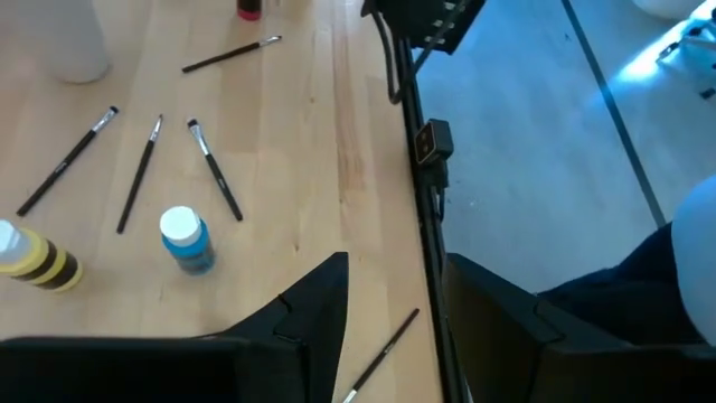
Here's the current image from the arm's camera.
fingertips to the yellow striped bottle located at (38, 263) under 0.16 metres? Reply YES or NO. NO
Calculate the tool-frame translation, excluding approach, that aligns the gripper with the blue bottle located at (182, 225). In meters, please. 0.14 metres left, then 0.05 metres down
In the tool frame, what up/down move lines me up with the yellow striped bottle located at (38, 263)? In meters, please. 0.07 metres down
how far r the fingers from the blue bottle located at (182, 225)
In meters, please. around 0.21 metres
